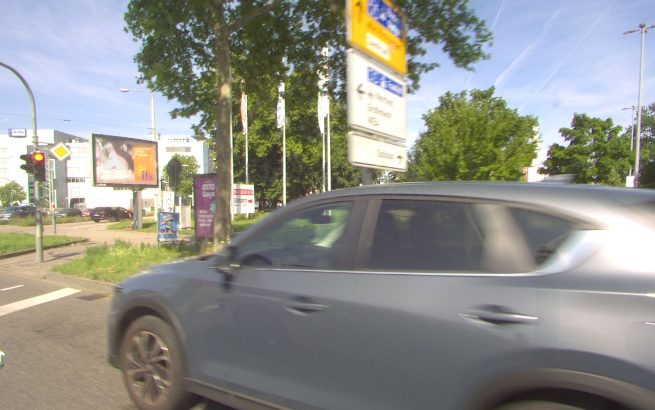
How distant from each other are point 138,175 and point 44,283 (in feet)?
51.4

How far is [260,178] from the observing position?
164 ft

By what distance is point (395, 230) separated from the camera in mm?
2181

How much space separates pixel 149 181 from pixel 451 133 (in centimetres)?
1824

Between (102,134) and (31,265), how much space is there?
41.1ft

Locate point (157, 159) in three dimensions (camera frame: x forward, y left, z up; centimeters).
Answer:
(2300, 1078, 274)

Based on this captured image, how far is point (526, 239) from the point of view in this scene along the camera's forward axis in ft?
5.76

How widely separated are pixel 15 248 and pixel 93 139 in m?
9.72

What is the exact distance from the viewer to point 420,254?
2641 millimetres

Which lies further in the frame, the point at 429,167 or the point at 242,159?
the point at 242,159

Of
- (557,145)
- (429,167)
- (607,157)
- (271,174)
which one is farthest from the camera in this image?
(271,174)

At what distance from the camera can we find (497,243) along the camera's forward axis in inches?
66.1

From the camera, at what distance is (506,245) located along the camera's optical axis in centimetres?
165

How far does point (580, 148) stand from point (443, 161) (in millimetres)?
20570

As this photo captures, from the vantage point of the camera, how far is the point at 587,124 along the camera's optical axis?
28707mm

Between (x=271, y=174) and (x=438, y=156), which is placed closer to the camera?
(x=438, y=156)

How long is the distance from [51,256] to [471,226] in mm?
13680

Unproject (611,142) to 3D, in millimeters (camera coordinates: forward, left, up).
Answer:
(27029, -21041, 4444)

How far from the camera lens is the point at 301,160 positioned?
46.6m

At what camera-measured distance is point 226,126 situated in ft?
26.2

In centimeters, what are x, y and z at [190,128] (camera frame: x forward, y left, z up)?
(838, 315, 169)

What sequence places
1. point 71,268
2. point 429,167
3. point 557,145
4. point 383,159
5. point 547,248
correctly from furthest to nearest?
point 557,145 → point 429,167 → point 71,268 → point 383,159 → point 547,248

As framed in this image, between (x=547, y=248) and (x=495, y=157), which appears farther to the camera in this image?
(x=495, y=157)
